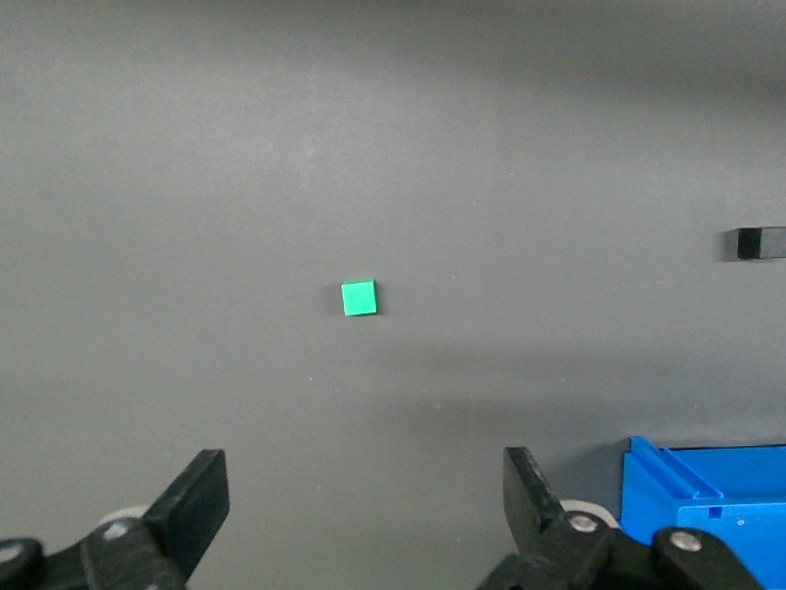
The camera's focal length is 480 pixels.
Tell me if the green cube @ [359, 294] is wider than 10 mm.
yes
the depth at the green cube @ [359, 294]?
about 55.3 cm
